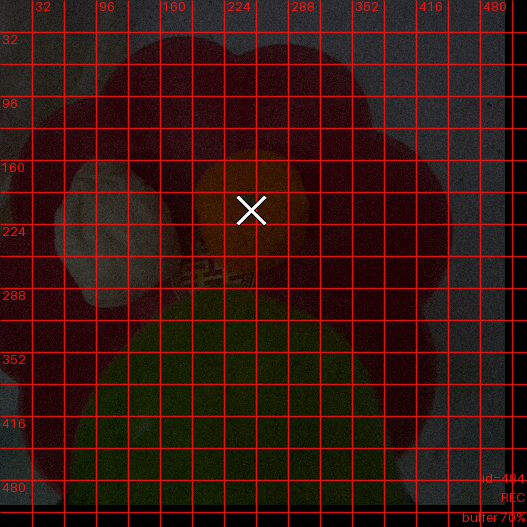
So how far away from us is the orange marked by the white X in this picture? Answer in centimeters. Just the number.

15.6

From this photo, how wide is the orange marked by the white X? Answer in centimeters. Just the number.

6.0

